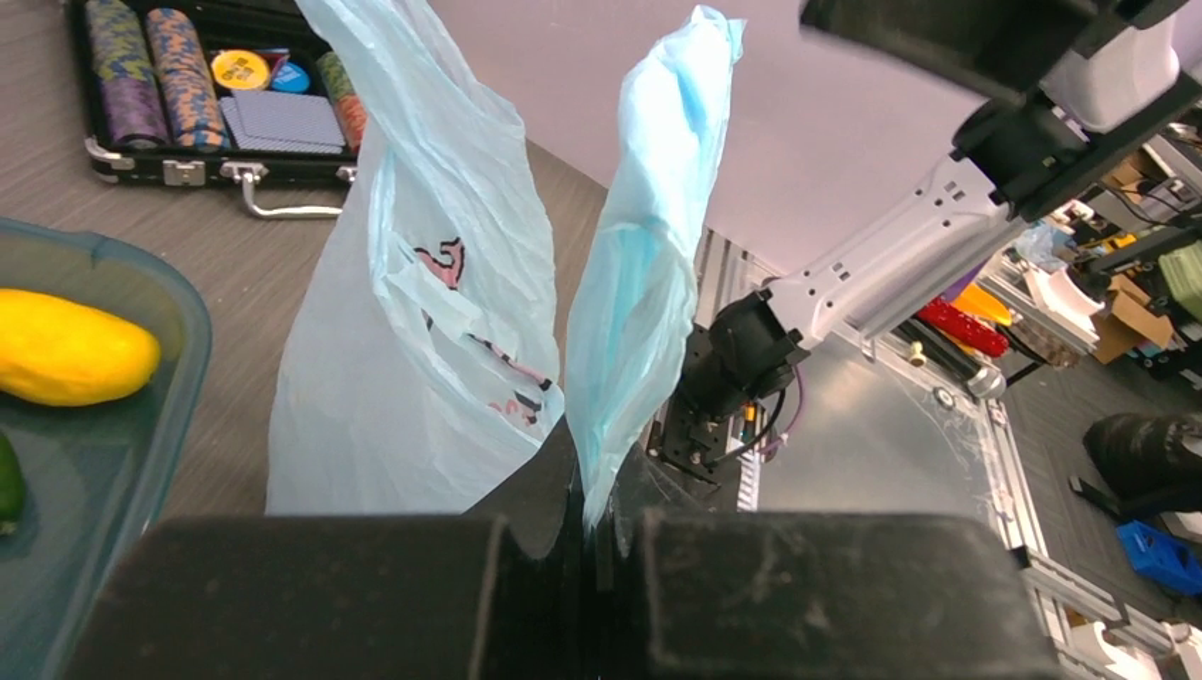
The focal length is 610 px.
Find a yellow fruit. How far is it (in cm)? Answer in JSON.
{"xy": [77, 354], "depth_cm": 35.9}
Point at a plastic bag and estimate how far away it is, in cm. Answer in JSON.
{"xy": [637, 298], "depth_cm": 9.0}
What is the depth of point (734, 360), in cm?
57.2
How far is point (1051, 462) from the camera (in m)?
2.777
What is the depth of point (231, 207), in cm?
53.1
